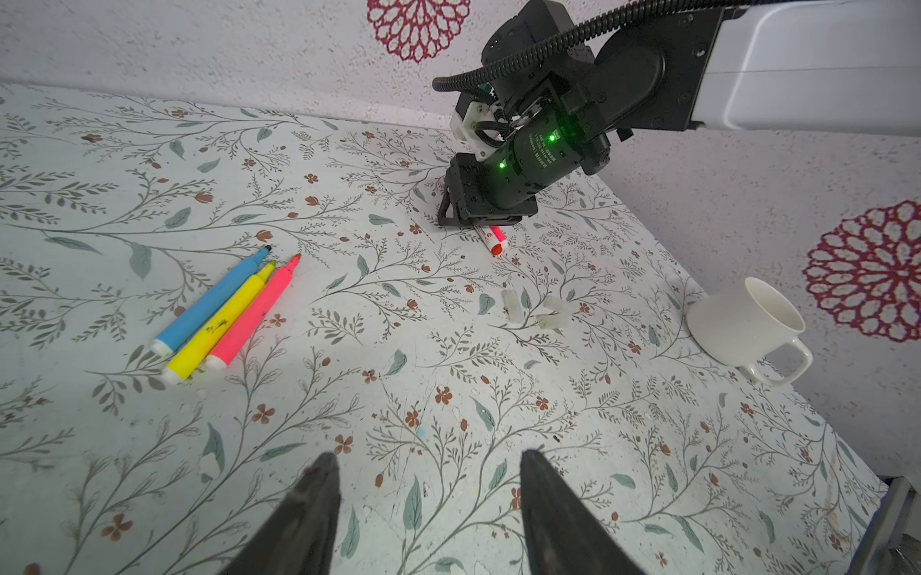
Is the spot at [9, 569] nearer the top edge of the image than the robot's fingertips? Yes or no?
no
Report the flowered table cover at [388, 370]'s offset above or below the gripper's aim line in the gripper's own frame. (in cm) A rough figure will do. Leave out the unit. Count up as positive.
-11
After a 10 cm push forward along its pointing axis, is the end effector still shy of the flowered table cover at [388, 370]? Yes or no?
yes
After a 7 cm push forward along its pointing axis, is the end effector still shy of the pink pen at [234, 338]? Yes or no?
yes
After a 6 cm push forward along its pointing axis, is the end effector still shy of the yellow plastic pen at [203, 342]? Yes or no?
yes
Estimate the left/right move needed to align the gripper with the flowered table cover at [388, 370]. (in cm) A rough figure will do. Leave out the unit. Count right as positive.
-4
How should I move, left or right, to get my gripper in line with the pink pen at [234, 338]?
left
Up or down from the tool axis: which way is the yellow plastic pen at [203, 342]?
down
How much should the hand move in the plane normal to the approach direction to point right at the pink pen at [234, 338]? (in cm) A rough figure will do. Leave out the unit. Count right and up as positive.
(-15, -6)
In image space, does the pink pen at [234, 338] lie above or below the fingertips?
above
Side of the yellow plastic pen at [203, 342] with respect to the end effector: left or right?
left
